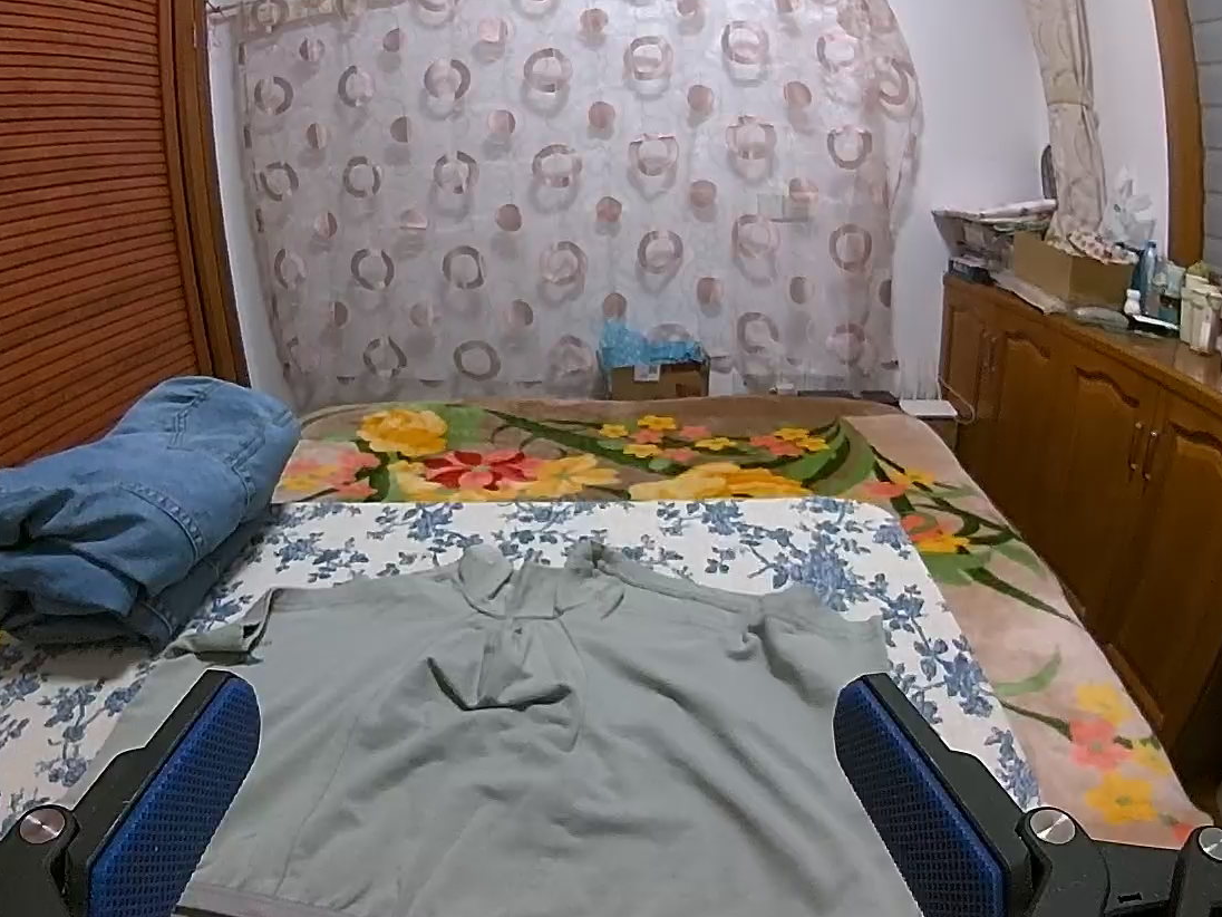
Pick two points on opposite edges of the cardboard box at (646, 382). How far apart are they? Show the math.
Physical size ≈ 30.3 cm
Edges: (608, 384), (708, 379)
Size in pixels = √((708 − 608)² + (384 − 379)²) = 100 px
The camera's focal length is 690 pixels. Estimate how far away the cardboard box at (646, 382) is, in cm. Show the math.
Distance = focal length × physical size ÷ size in pixels = 690 × 30.3 ÷ 100 = 209.1 cm
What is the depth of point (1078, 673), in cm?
61.6
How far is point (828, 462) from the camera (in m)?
1.25
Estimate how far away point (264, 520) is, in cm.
58.1
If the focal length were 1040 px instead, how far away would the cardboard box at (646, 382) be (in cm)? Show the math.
Distance = focal length × physical size ÷ size in pixels = 1040 × 30.3 ÷ 100 = 315.1 cm
